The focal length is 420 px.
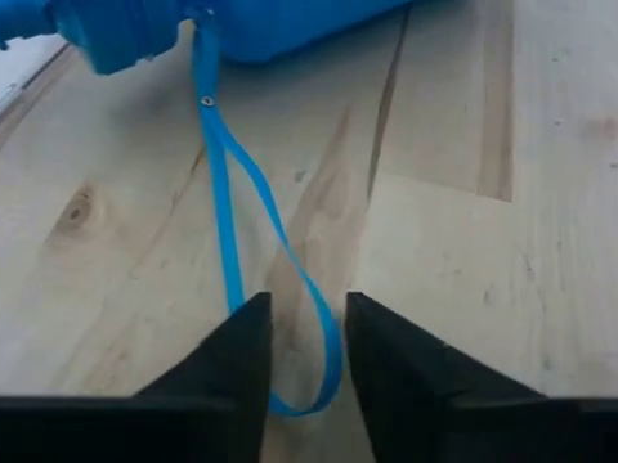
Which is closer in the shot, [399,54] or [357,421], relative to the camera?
[357,421]

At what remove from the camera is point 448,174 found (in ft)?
0.46

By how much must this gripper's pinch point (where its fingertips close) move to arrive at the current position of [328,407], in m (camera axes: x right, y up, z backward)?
(0.004, -0.023, 0.008)

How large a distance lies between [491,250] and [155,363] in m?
0.10

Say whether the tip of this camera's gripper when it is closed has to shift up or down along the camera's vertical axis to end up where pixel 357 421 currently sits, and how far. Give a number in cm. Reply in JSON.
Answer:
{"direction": "down", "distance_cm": 2.6}

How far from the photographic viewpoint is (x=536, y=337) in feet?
0.38

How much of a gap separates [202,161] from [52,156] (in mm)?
49

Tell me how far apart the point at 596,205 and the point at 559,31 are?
8.8cm

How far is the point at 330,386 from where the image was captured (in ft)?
0.34

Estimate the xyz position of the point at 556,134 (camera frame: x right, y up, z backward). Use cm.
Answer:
(8.7, 3.4, -15.5)

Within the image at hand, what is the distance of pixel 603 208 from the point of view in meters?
0.14

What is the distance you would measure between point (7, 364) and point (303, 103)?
0.393 ft

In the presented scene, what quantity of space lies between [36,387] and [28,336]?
1.4 centimetres

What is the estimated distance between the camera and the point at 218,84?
5.90 inches

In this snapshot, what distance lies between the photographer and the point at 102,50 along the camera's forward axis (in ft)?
0.34

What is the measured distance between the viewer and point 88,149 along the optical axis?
0.13 m

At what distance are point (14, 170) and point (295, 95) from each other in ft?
0.32

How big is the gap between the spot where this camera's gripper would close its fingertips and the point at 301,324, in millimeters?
5

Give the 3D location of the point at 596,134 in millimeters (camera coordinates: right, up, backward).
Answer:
(102, 35, -157)

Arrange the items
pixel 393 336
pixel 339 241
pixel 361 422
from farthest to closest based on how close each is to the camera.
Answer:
pixel 339 241, pixel 361 422, pixel 393 336

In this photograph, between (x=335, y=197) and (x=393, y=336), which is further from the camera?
(x=335, y=197)

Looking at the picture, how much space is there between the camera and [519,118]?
15.7 cm

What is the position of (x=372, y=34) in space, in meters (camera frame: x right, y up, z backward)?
(0.025, 0.080, -0.171)

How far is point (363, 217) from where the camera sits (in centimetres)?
12.9

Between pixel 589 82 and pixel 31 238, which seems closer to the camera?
pixel 31 238

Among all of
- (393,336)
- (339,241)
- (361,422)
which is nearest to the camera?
(393,336)

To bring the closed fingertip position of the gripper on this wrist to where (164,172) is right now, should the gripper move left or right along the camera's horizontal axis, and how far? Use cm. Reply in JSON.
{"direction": "left", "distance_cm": 4.6}
